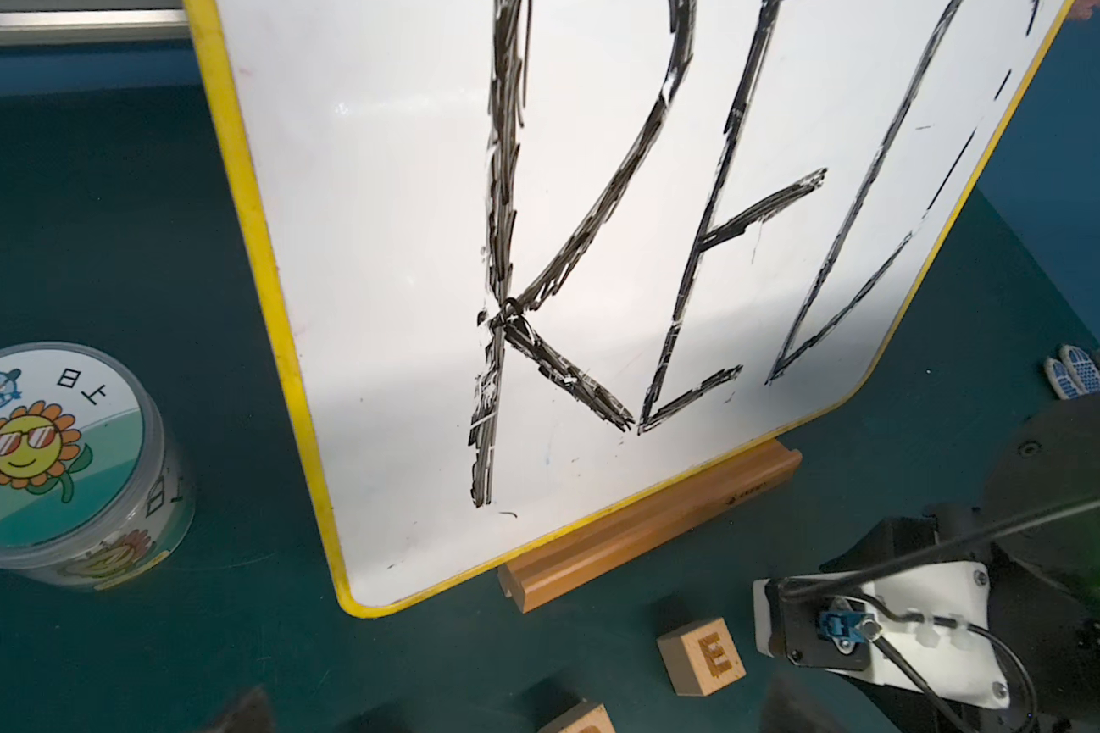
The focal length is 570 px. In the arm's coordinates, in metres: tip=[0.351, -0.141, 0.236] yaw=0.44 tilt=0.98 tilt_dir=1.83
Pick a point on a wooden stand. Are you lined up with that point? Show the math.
Wooden stand: pixel (651, 523)
Where the gripper would land if it went straight down: (399, 693)
Error right in the picture ≈ 0.118 m
Error up in the picture ≈ 0.073 m
Picture right, in the arm's axes = (cos(yaw), sin(yaw)) = (cos(0.44), sin(0.44)) = (0.905, 0.426)
Picture up, in the arm's axes = (-sin(yaw), cos(yaw)) = (-0.426, 0.905)
Move = error right × picture right + error up × picture up = 0.118 × (0.905, 0.426) + 0.073 × (-0.426, 0.905) = (0.076, 0.116) m
Target = tip + move = (0.351, -0.141) + (0.076, 0.116) = (0.427, -0.025) m
Length of the move = √(0.076² + 0.116²) = 0.139 m
Lined up (within 0.02 m)? 0.139 ≥ 0.02, so no
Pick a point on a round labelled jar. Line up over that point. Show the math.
Round labelled jar: pixel (32, 459)
Where the gripper would land if it went straight down: (399, 693)
Error right in the picture ≈ -0.150 m
Error up in the picture ≈ 0.074 m
Picture right, in the arm's axes = (cos(yaw), sin(yaw)) = (cos(0.44), sin(0.44)) = (0.905, 0.426)
Picture up, in the arm's axes = (-sin(yaw), cos(yaw)) = (-0.426, 0.905)
Move = error right × picture right + error up × picture up = -0.150 × (0.905, 0.426) + 0.074 × (-0.426, 0.905) = (-0.167, 0.003) m
Target = tip + move = (0.351, -0.141) + (-0.167, 0.003) = (0.184, -0.138) m
Length of the move = √((-0.167)² + 0.003²) = 0.167 m
Already lined up (within 0.02 m)? 0.167 ≥ 0.02, so no
